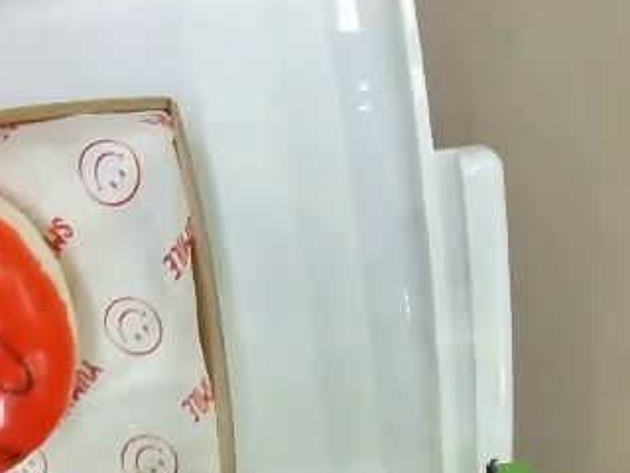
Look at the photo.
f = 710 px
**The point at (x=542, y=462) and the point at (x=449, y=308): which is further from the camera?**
That's the point at (x=542, y=462).

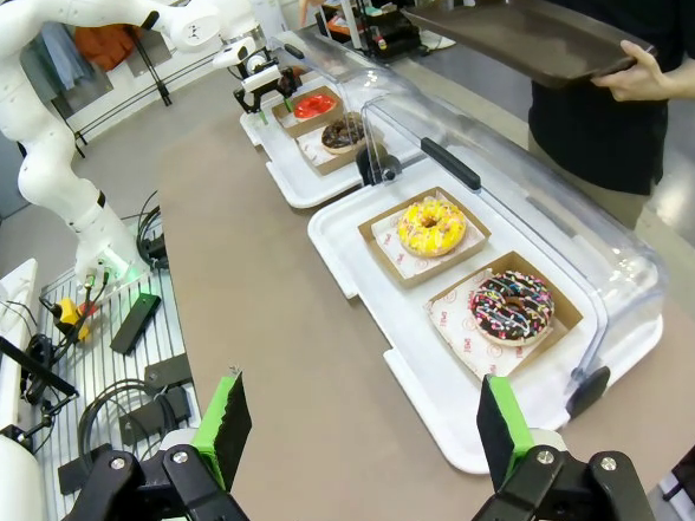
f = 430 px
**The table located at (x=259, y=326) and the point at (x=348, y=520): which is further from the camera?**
That's the table located at (x=259, y=326).

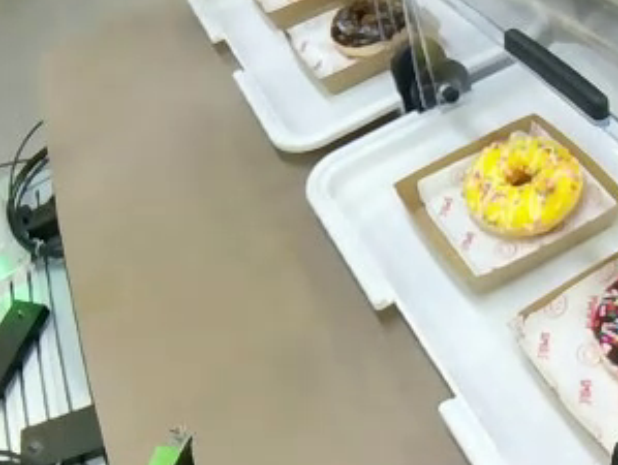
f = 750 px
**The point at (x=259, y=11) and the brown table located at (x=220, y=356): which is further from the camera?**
That's the point at (x=259, y=11).

